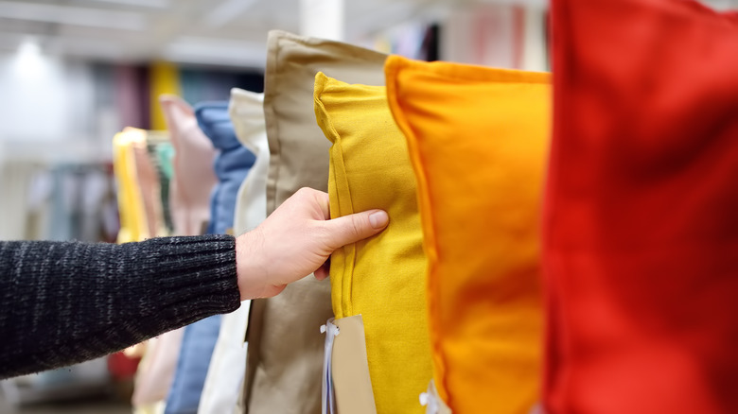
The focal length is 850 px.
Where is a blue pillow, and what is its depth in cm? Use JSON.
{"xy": [223, 163], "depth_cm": 127.3}
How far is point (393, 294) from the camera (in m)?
0.865
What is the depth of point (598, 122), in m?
0.650
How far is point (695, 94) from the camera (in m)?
0.652
